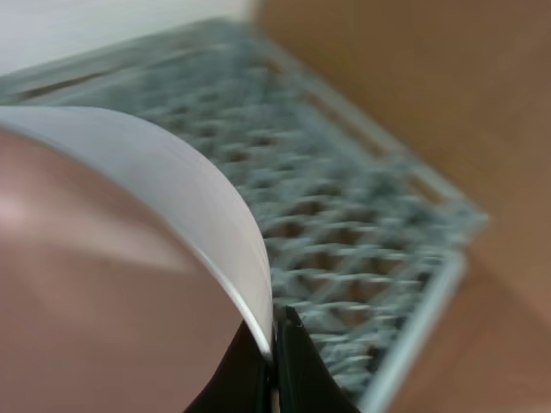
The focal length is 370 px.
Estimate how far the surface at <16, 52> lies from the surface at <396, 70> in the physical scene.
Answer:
About 49.4 centimeters
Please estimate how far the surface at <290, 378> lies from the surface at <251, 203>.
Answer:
About 40.5 centimeters
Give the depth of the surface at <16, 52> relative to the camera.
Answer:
About 42.7 centimeters
